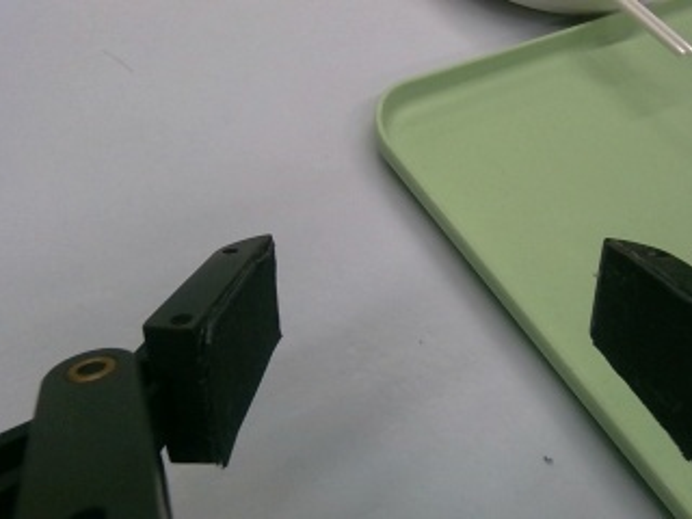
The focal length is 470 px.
Query: Say the depth of point (11, 386). Report lengths in metres.
Result: 0.148 m
Query: Which is farther from the spot the photo was taken from, point (282, 143) or point (44, 200)?
Result: point (282, 143)
Query: 0.11 m: is point (530, 483) farther than that from the camera?
Result: yes
